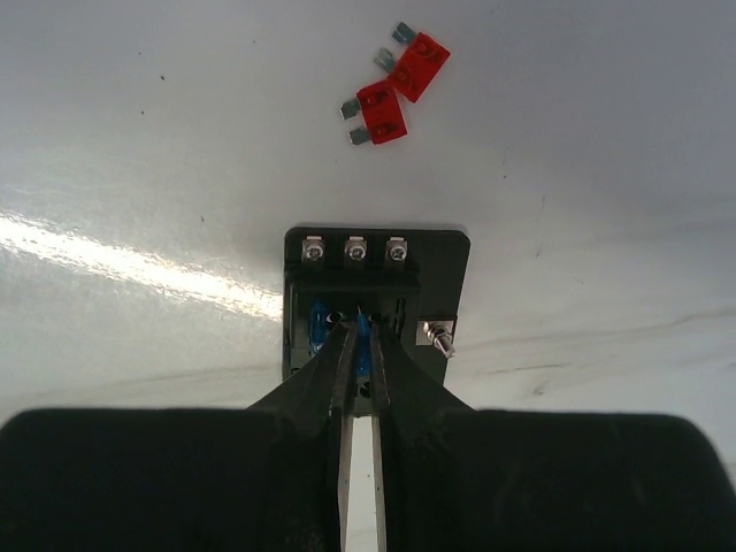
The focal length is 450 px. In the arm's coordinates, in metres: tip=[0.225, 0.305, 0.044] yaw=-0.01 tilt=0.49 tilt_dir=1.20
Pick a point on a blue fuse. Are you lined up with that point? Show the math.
Blue fuse: at (317, 316)
Going straight down, the gripper lands at: (349, 316)
Offset right in the picture ≈ -0.011 m
Offset up in the picture ≈ 0.002 m
Picture right, in the arm's axes = (cos(yaw), sin(yaw)) = (cos(-0.01), sin(-0.01)) = (1.000, -0.010)
Picture up, in the arm's axes = (-sin(yaw), cos(yaw)) = (0.010, 1.000)
Move = offset right * picture right + offset up * picture up = -0.011 * (1.000, -0.010) + 0.002 * (0.010, 1.000) = (-0.011, 0.002) m
Goal = tip + move = (0.225, 0.305) + (-0.011, 0.002) = (0.214, 0.307) m
Length of the move = sqrt((-0.011)^2 + 0.002^2) = 0.011 m
Lined up (within 0.02 m)? 0.011 < 0.02, so yes
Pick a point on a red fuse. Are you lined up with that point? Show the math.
Red fuse: at (376, 100)
Going straight down, the gripper lands at: (349, 316)
Offset right in the picture ≈ 0.013 m
Offset up in the picture ≈ 0.070 m
Picture right, in the arm's axes = (cos(yaw), sin(yaw)) = (cos(-0.01), sin(-0.01)) = (1.000, -0.010)
Picture up, in the arm's axes = (-sin(yaw), cos(yaw)) = (0.010, 1.000)
Move = offset right * picture right + offset up * picture up = 0.013 * (1.000, -0.010) + 0.070 * (0.010, 1.000) = (0.014, 0.070) m
Goal = tip + move = (0.225, 0.305) + (0.014, 0.070) = (0.239, 0.375) m
Length of the move = sqrt(0.014^2 + 0.070^2) = 0.071 m
Lined up (within 0.02 m)? 0.071 >= 0.02, so no
